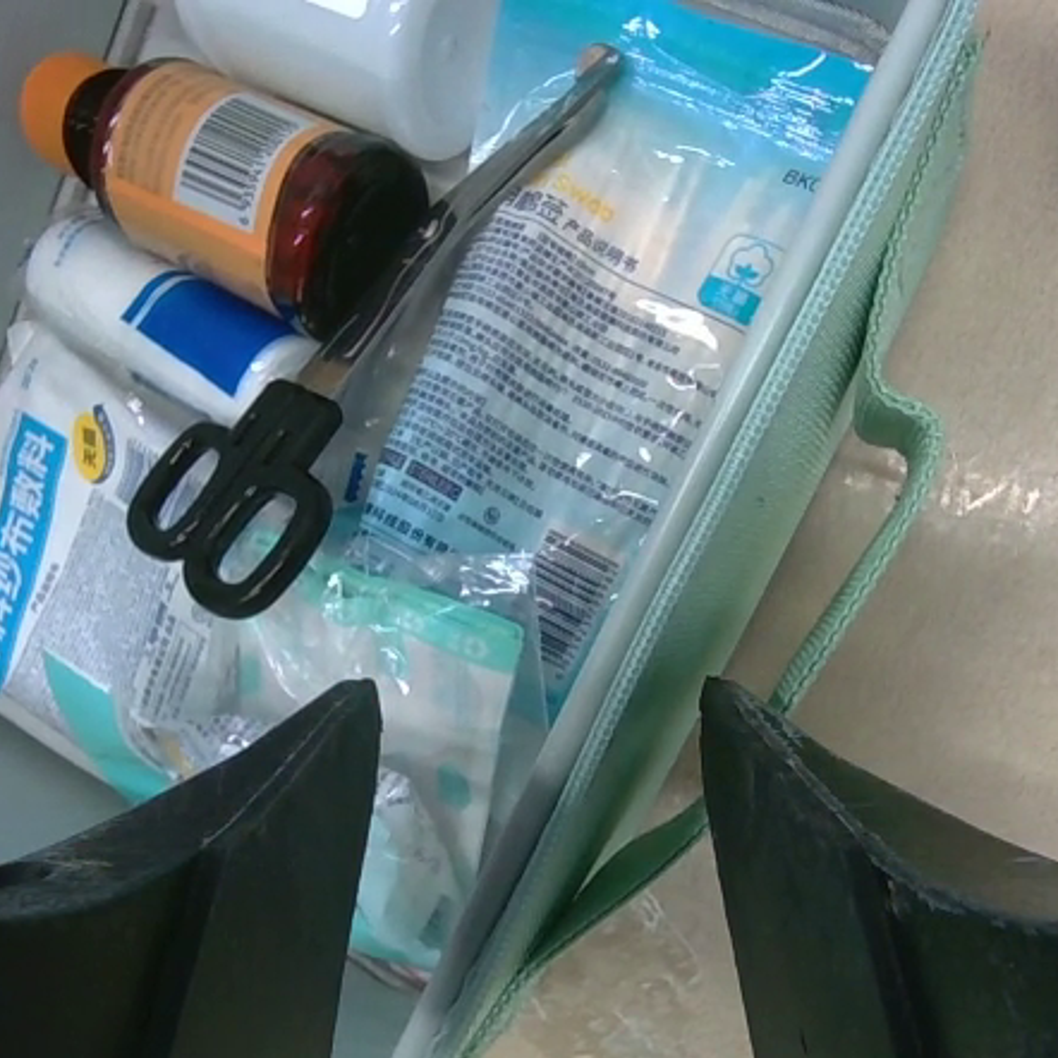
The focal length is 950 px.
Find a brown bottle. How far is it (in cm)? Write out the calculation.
Pixel: (288, 204)
Endpoints: (167, 258), (253, 92)
Apparent span = √((253 - 167)² + (258 - 92)²) = 187 px
Physical span ≈ 3.9 cm
Depth = focal length × physical span / apparent span = 950 × 3.9 / 187 = 19.8 cm
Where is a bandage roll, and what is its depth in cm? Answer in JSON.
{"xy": [144, 317], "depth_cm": 21.6}
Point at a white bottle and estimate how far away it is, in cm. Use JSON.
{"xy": [393, 70], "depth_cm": 18.3}
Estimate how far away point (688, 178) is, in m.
0.20
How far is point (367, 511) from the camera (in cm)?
19.0
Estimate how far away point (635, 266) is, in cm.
19.8
